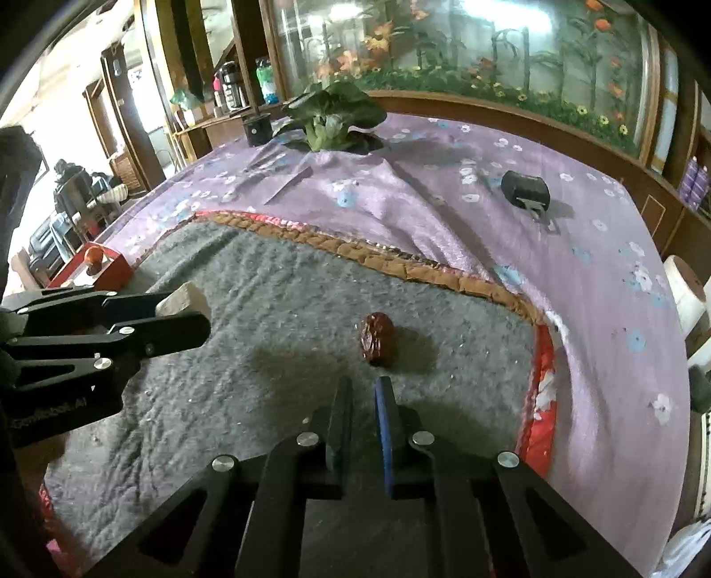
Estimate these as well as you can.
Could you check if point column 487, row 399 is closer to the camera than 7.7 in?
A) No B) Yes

B) Yes

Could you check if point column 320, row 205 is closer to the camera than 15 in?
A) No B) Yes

B) Yes

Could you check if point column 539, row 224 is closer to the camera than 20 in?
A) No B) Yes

B) Yes

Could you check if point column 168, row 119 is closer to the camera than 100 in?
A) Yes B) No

A) Yes

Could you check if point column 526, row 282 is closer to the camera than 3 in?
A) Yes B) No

B) No

